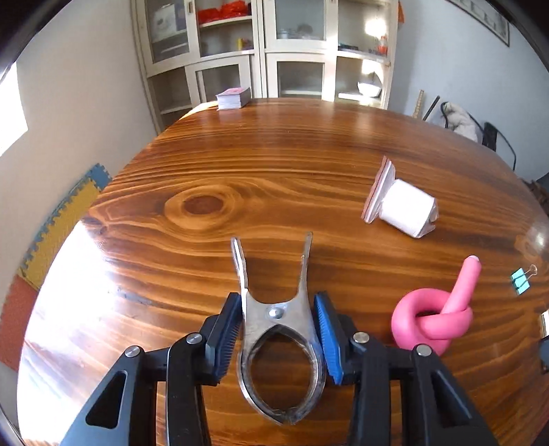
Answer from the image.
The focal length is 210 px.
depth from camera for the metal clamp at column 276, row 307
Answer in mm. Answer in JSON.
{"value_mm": 103}

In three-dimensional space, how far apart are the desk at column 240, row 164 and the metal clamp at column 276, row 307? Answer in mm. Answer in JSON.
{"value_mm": 186}

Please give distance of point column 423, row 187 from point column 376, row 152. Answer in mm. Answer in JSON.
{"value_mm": 87}

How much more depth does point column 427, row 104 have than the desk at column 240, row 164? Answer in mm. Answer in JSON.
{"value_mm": 1059}

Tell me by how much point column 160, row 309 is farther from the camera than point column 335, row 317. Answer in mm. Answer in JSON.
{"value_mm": 35}

